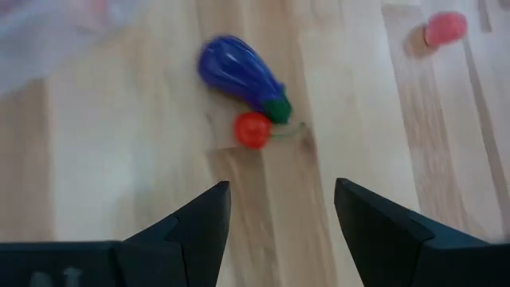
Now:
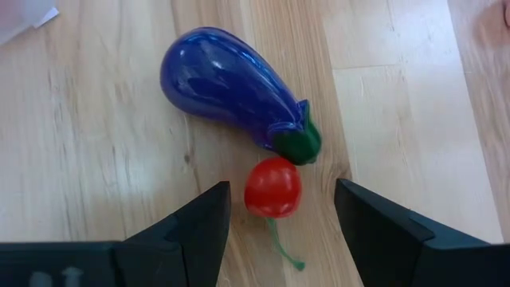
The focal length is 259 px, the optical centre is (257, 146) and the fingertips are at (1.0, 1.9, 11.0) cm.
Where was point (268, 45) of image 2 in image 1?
[262, 46]
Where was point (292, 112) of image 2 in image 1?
[275, 88]
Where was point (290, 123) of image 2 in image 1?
[273, 95]
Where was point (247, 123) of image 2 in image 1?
[247, 94]
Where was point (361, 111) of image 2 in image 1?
[322, 94]
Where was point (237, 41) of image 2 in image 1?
[243, 44]
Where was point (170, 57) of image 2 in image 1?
[203, 53]
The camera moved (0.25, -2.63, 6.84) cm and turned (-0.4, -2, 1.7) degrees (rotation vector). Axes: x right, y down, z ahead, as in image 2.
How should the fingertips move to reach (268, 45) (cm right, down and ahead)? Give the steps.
Match in image 1: (262, 46)
Lens distortion: small
Without the rotation = (262, 46) rotated by (0.4, 2, -1.7) degrees = (268, 44)
Disparity in y = 44 - 45 = -1 px, too small to triangulate
Depth by eye ~ 13.2 cm
Right of the camera = (x - centre x) * depth / focal length = (268 - 257) * 13.2 / 259 = 0.6 cm
Down from the camera = (y - centre y) * depth / focal length = (45 - 146) * 13.2 / 259 = -5.1 cm
From the fingertips = (right, down, depth) - fingertips = (0.6, -5.1, 13.2) - (1.0, 1.9, 11.0) = (-0.4, -7.0, 2.2) cm
Between the fingers? no
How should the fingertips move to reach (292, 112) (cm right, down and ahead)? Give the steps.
Match in image 1: (275, 88)
Lens distortion: small
Without the rotation = (275, 88) rotated by (0.4, 2, -1.7) degrees = (282, 85)
Disparity in y = 85 - 112 = -27 px
Pixels from centre = 85 - 146 = -61 px
Depth = (focal length * move down - pixels from centre * move ahead) / disparity = (259 * (-2.63) - (-61) * 6.84) / (-27) = (-681.17 - (-417.24)) / (-27) = -263.93 / (-27) = 9.8 cm
Right of the camera = (x - centre x) * depth / focal length = (292 - 257) * 9.8 / 259 = 1.3 cm
Down from the camera = (y - centre y) * depth / focal length = (112 - 146) * 9.8 / 259 = -1.3 cm
From the fingertips = (right, down, depth) - fingertips = (1.3, -1.3, 9.8) - (1.0, 1.9, 11.0) = (0.3, -3.2, -1.2) cm
Between the fingers? no
